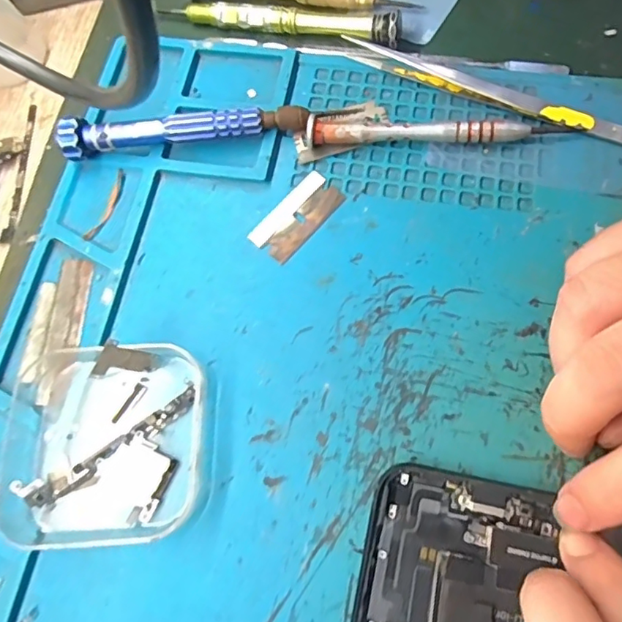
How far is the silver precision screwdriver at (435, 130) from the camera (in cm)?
23.2
